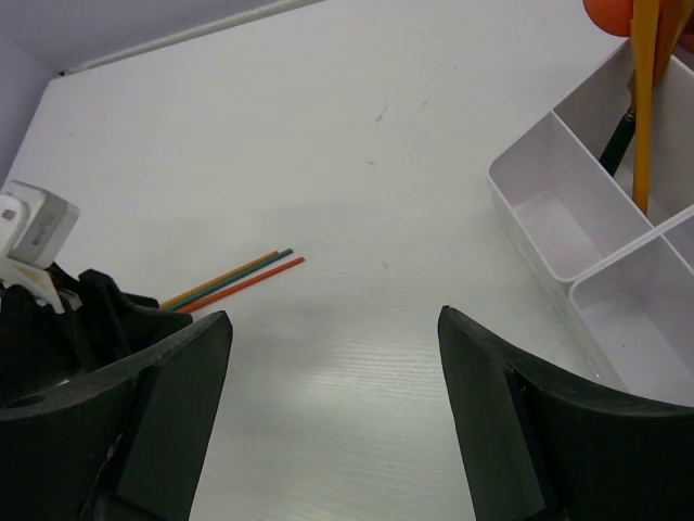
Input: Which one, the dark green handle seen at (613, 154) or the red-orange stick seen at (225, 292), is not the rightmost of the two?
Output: The red-orange stick.
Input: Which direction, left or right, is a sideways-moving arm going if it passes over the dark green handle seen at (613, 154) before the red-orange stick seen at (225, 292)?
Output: Left.
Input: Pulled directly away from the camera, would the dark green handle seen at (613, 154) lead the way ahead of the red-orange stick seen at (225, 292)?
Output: No.
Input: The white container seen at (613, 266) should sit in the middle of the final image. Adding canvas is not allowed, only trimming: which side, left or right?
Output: Left.
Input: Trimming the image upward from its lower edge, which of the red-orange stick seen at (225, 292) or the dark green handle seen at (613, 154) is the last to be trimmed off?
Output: The dark green handle.
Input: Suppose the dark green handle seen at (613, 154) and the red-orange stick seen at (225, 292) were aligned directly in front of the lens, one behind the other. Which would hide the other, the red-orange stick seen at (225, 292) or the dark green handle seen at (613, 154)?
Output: The dark green handle.
